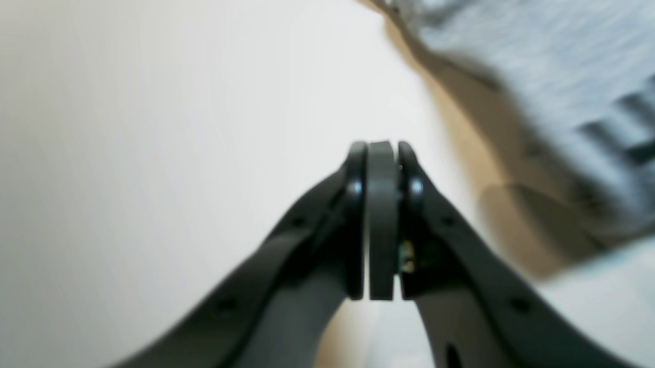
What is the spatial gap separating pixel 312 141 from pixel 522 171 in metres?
0.111

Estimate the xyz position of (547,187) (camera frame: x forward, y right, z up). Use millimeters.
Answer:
(161, 102, -2)

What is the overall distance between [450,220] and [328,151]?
12.8cm

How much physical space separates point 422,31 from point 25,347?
338 mm

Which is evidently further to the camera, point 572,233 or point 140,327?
point 140,327

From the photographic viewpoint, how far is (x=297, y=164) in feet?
0.700

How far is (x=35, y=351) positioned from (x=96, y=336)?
0.061 meters

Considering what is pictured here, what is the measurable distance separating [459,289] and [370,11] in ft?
0.585

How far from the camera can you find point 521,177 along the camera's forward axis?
16.6cm

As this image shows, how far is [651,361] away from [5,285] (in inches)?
15.96

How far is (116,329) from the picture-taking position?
25.3cm

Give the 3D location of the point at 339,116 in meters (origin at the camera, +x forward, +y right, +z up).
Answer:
(0.206, 0.008, 0.037)

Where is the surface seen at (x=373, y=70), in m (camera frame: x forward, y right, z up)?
(0.201, 0.026, 0.061)

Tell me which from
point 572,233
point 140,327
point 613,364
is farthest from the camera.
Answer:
point 140,327

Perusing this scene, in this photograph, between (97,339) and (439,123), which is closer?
(439,123)

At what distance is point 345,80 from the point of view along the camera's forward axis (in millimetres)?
206

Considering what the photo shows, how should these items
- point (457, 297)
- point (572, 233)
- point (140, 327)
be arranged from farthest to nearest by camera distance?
point (140, 327)
point (572, 233)
point (457, 297)

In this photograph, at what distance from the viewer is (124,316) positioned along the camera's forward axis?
251 mm

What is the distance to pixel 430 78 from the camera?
189 mm

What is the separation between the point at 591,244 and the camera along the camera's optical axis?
15.1cm

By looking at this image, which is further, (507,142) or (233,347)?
(507,142)

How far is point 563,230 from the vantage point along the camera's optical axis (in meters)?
0.156

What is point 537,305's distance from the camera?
60 mm
